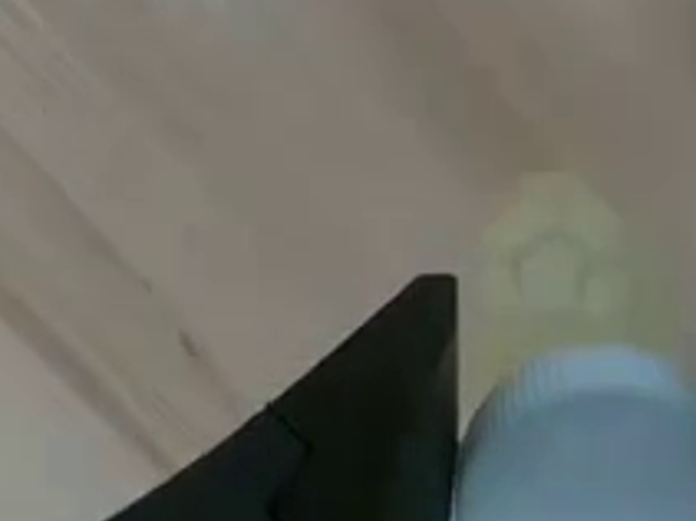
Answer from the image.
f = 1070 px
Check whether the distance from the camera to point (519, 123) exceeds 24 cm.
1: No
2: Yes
1

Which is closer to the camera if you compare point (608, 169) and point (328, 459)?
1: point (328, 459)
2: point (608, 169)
1

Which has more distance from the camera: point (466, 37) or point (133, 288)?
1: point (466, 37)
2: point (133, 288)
2

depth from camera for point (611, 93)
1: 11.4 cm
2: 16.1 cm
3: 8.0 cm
2

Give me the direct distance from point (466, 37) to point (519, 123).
1.6 cm

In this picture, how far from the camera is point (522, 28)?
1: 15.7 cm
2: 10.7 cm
1

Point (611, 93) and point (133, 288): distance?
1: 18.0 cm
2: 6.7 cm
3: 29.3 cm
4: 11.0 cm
4

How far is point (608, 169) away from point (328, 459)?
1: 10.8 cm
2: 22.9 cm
1

